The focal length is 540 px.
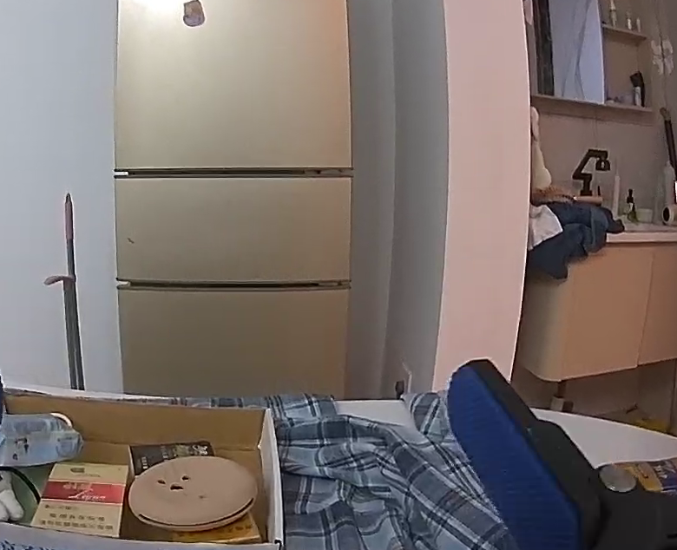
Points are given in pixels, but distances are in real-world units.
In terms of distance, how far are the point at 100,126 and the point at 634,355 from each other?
1.846 m

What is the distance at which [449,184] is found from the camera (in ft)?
4.230

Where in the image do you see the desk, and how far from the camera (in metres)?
(623, 435), 0.471 metres

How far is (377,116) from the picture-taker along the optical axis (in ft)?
5.507

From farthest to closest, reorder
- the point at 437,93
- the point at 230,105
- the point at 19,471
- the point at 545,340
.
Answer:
the point at 545,340 > the point at 437,93 > the point at 230,105 > the point at 19,471

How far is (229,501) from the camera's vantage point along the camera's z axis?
0.304 meters

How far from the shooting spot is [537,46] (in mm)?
1846

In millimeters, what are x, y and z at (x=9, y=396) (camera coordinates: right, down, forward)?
(-281, 117, 399)

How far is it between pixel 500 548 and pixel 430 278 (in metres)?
1.180

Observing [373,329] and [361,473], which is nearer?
[361,473]

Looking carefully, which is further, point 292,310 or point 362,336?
point 362,336

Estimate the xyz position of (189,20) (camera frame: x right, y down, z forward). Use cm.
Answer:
(-31.0, -55.5, 103.7)

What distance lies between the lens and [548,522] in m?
0.080

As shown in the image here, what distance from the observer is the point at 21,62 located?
1.416 m

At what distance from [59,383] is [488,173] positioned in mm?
1514

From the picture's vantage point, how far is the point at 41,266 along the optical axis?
1.559 m

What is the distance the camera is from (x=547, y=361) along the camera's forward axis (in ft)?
4.829

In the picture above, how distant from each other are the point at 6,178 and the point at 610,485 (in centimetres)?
183.1
